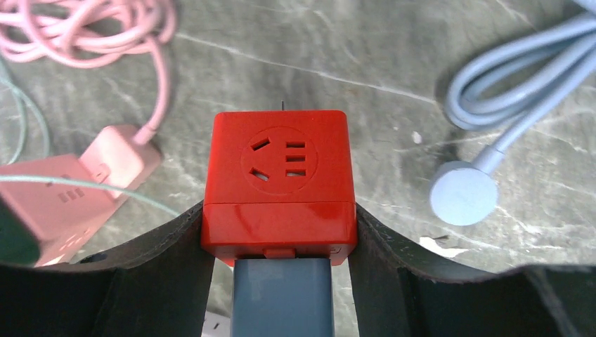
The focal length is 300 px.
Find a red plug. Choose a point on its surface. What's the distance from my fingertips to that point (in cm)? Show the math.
Where the fingertips would meet: at (284, 206), depth ≈ 14.9 cm
Red plug: at (280, 206), depth ≈ 11.4 cm
Ahead = object depth - fingertip depth = 11.4 - 14.9 = -3.5 cm
Right of the fingertips ≈ 0.0 cm
Down from the fingertips ≈ -0.4 cm
Distance = √(ahead² + right² + down²) = √((-3.5)² + 0.0² + (-0.4)²) = 3.5 cm
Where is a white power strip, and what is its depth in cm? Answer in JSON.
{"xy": [211, 323], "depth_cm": 27.0}
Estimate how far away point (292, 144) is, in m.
0.12
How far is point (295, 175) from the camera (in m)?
0.12
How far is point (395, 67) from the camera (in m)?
0.20
